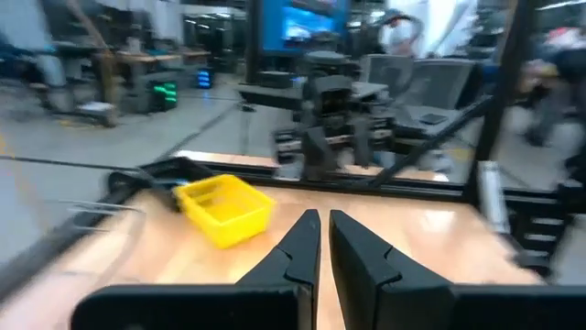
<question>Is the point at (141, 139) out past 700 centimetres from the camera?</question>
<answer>nope</answer>
